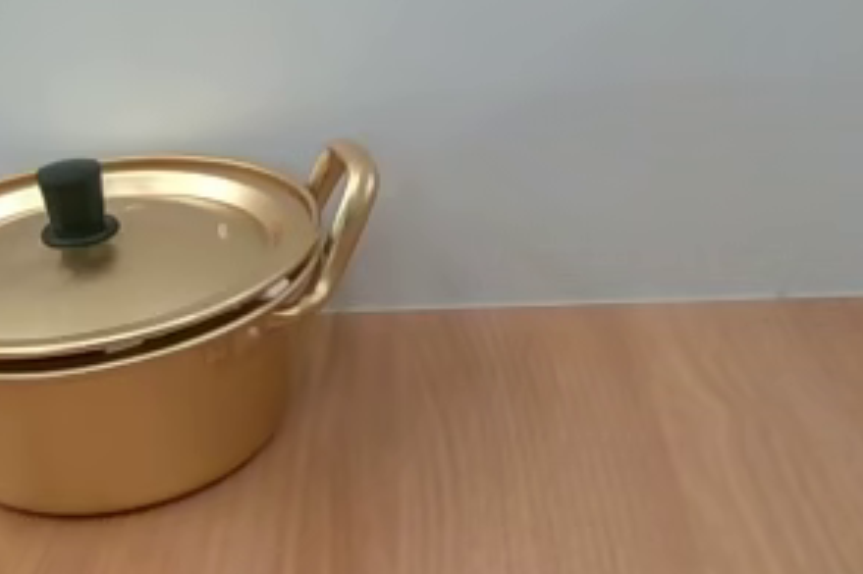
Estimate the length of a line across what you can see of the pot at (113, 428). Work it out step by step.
Physical size ≈ 12.0 cm
Edges: (63, 160), (86, 512)
Size in pixels = sqrt((86 - 63)^2 + (512 - 160)^2) = 353 px
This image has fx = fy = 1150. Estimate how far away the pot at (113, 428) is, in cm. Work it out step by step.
Depth = focal length * physical size / size in pixels = 1150 * 12.0 / 353 = 39.1 cm
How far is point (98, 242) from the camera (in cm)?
39.9
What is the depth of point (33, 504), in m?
0.385
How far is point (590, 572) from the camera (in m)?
0.341
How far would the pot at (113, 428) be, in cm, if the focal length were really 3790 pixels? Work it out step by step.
Depth = focal length * physical size / size in pixels = 3790 * 12.0 / 353 = 128.8 cm
